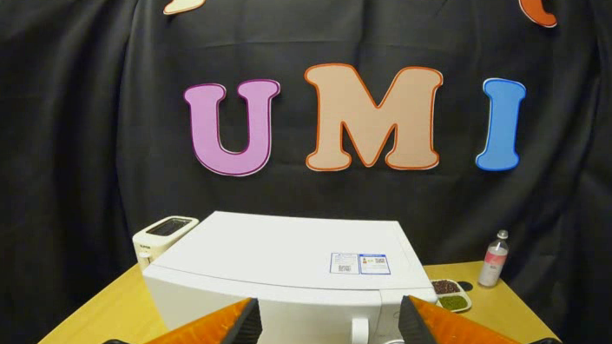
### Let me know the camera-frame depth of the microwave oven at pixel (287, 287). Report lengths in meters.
0.295 m, roughly.

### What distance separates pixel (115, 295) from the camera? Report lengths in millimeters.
Pixel (115, 295) sits about 516 mm away.

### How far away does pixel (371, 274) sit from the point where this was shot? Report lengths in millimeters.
Looks like 317 mm.

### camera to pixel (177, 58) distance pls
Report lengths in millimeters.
That's 721 mm.

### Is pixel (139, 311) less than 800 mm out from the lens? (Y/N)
Y

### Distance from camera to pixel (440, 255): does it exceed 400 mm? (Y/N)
Y

